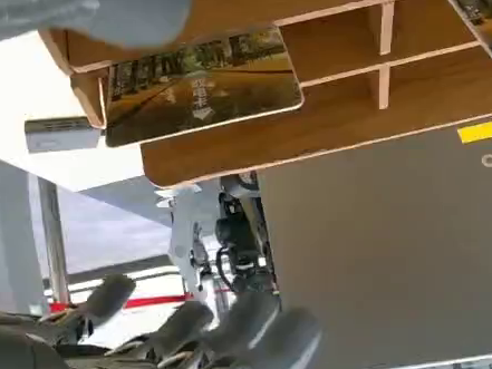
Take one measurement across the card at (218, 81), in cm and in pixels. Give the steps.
Physical size ≈ 5.7 cm
Opposite edges: (104, 107), (291, 66)
Apparent size = sqrt((291 - 104)^2 + (107 - 66)^2) = 191 px
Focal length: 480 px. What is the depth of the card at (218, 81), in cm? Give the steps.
Distance = focal length * physical size / apparent size = 480 * 5.7 / 191 = 14.3 cm
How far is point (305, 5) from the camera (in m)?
0.149
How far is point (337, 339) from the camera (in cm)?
29.2
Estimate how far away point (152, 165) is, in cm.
20.3
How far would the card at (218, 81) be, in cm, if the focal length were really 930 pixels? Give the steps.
Distance = focal length * physical size / apparent size = 930 * 5.7 / 191 = 27.8 cm
